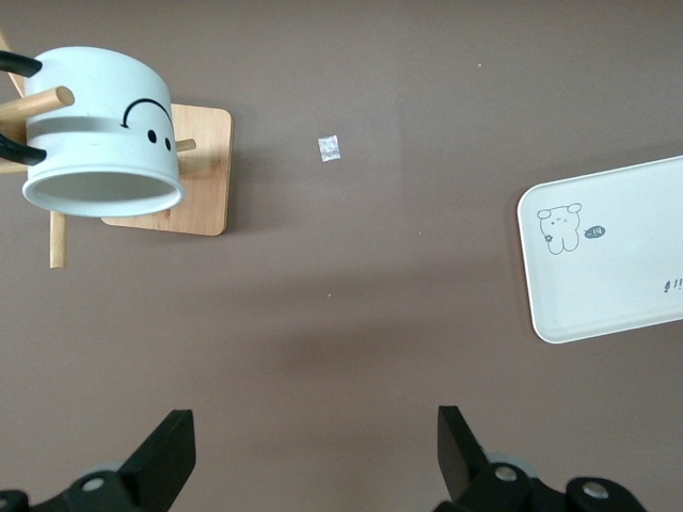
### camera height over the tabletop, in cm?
54.6

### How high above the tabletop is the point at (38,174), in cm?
29.3

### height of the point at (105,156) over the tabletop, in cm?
29.3

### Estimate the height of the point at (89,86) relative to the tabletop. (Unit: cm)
29.2

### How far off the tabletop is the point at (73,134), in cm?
29.6

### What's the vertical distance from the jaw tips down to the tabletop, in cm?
39.2

